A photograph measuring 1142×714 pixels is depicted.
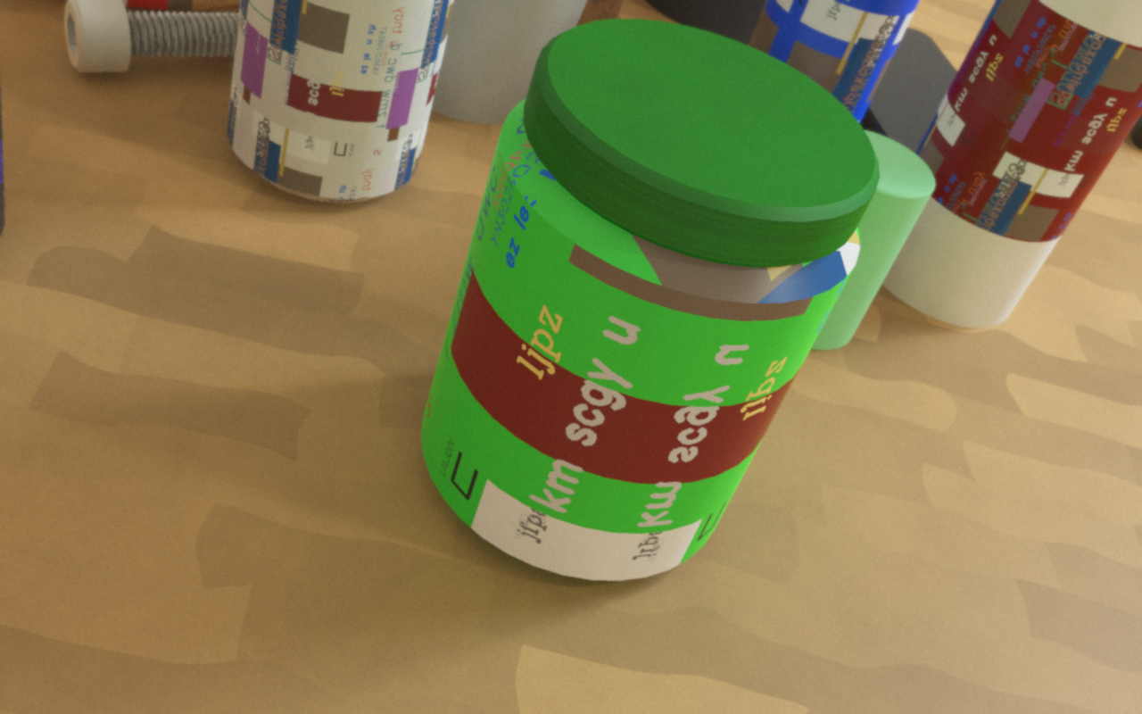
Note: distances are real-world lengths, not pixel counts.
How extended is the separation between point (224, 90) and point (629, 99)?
0.226 meters

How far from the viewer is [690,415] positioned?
0.854 ft

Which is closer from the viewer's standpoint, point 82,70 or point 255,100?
point 255,100

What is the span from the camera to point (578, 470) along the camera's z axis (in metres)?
0.271

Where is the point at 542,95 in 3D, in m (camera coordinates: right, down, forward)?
(-0.006, -0.053, 0.244)

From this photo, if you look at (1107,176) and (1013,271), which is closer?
(1013,271)

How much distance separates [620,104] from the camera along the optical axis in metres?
0.246

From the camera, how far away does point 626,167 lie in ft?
0.755

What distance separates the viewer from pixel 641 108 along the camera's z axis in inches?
9.73

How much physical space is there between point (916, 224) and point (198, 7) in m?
0.279

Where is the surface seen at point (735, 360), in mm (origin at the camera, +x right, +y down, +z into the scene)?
(35, 1, 252)

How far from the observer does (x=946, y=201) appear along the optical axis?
16.49 inches

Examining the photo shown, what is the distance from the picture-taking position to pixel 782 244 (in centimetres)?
23.7

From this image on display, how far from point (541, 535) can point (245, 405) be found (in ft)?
0.290

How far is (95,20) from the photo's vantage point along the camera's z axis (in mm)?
394

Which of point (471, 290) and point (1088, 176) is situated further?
point (1088, 176)

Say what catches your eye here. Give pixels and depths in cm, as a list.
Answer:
- bolt (144,34): 40.9 cm

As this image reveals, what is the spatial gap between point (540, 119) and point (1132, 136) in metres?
0.482
